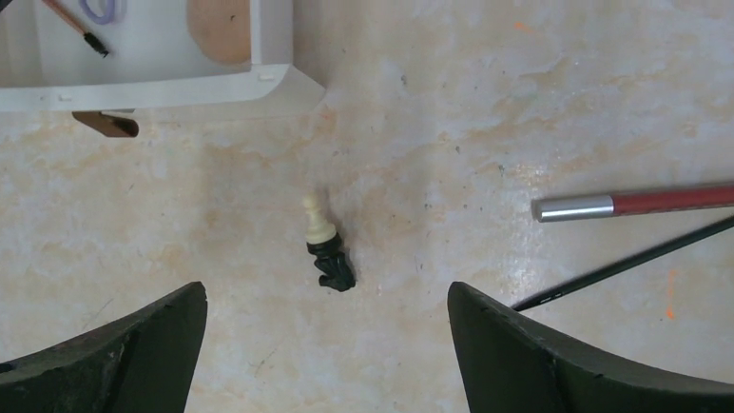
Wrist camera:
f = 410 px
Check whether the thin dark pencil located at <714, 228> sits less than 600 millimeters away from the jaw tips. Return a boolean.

true

